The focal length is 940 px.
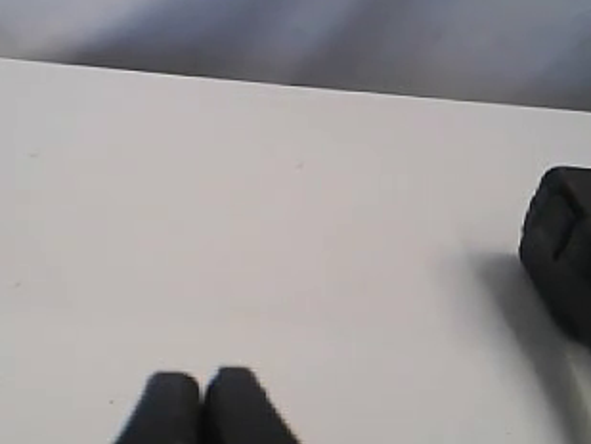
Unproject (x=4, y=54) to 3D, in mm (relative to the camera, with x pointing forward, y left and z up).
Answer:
(848, 268, 155)

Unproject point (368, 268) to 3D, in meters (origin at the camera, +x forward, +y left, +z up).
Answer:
(0.496, -0.037, -0.024)

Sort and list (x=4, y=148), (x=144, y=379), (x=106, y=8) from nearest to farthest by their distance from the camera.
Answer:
(x=144, y=379) → (x=4, y=148) → (x=106, y=8)

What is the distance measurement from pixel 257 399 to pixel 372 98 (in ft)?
1.96

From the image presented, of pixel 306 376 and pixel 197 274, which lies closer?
pixel 306 376

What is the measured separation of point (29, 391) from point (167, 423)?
302 mm

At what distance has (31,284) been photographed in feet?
1.46

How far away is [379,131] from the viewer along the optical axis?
2.113 ft

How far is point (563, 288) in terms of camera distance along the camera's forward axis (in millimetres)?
463

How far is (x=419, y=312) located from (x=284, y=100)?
24.9 centimetres

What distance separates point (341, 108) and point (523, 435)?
12.66 inches

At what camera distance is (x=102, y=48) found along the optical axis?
85.2 centimetres

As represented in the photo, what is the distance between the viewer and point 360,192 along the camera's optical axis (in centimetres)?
56.6

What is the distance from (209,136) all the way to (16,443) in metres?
0.29

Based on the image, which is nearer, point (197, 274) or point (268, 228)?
point (197, 274)

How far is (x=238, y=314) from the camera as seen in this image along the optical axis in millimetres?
445

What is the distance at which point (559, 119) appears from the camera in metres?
0.70

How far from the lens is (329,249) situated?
50.5 centimetres

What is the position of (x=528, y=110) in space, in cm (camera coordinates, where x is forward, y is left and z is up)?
(70.5, -16.7, 8.1)

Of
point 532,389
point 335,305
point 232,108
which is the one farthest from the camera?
point 232,108

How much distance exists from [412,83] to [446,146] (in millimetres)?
288

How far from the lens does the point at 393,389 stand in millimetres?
416

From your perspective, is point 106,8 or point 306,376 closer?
point 306,376
